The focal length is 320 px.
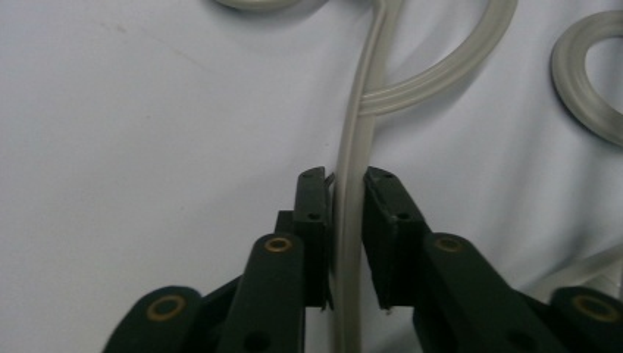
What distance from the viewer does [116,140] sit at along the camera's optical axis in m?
0.121

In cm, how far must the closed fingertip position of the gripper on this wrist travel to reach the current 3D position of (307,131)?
2.8

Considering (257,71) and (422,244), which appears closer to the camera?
(422,244)

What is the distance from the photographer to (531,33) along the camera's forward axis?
0.134 metres

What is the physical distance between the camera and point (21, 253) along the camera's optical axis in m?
0.110

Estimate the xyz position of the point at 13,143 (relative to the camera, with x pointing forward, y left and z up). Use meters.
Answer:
(0.120, 0.113, 0.013)

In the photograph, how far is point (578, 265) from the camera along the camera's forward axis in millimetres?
96

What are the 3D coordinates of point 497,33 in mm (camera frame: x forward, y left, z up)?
(106, -62, 48)

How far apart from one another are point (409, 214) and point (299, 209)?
2.6 cm

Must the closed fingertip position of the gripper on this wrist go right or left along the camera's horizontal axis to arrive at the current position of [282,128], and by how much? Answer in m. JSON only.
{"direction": "left", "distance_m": 0.021}

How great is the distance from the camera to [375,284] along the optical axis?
0.080 metres

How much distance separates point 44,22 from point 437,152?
169 mm

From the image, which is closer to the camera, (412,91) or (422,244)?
(422,244)

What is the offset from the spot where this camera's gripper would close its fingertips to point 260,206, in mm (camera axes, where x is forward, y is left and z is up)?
(2, 28, -3)

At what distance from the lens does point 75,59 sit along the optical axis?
12.9 centimetres

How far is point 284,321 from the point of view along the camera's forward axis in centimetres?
5.1

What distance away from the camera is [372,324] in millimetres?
105

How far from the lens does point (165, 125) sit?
0.122 m

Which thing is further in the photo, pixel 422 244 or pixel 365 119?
pixel 365 119

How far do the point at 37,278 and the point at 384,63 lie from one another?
14.0cm

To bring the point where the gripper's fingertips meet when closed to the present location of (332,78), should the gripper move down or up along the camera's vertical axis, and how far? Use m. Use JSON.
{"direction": "up", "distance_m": 0.047}

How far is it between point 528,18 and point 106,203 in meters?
0.185

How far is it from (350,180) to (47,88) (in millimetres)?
126

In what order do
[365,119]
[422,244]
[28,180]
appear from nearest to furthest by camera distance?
[422,244], [365,119], [28,180]

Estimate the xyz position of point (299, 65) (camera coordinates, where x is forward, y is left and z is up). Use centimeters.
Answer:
(12.9, 0.5, 4.5)

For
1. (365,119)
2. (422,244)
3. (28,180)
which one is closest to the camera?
(422,244)

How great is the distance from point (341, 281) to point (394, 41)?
0.100m
